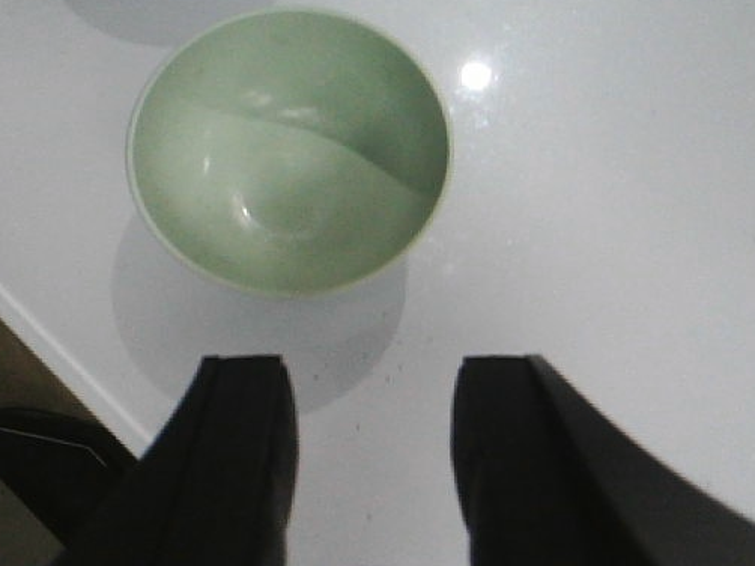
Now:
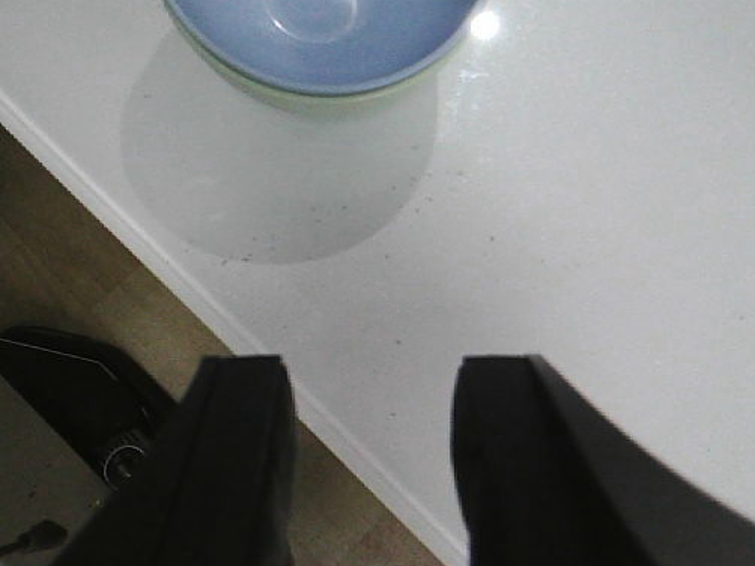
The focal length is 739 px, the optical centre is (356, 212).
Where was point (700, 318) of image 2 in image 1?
hidden
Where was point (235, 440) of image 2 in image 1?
on the gripper
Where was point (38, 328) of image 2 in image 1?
[28, 411]
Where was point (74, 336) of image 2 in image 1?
[64, 417]
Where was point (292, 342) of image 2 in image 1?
hidden
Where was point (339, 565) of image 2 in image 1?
out of view
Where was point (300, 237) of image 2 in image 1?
hidden
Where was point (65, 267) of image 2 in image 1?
hidden
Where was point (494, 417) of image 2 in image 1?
on the gripper
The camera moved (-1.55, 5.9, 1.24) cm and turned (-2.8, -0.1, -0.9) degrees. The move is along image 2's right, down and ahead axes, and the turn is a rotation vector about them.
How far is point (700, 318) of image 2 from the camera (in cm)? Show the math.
Match in image 1: hidden, so can't triangulate
Depth ~ 31.8 cm
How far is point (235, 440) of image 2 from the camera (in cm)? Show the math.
Match in image 1: it moves with the camera, so can't triangulate
Depth ~ 8.7 cm
